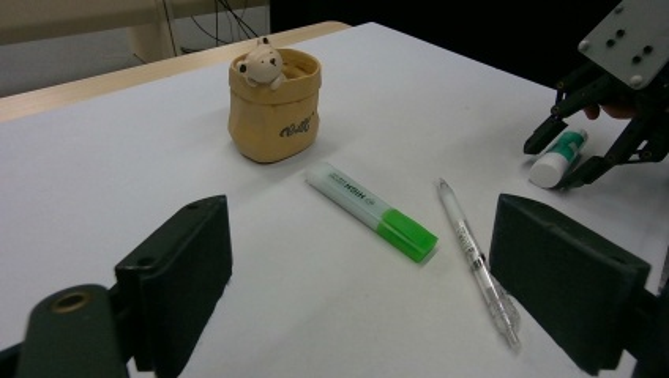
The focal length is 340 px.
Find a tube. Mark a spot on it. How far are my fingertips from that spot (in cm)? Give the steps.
Where the fingertips would meet: at (363, 212), depth: about 11.4 cm
Tube: at (562, 147), depth: about 32.9 cm
Forward = object depth - fingertip depth = 32.9 - 11.4 = 21.5 cm
Right of the fingertips: about 21.1 cm
Down from the fingertips: about -4.8 cm
Total distance = sqrt(forward^2 + right^2 + down^2) = sqrt(21.5^2 + 21.1^2 + (-4.8)^2) = 30.5 cm
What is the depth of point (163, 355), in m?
0.069
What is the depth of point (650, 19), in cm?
22.4
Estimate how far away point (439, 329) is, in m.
0.211
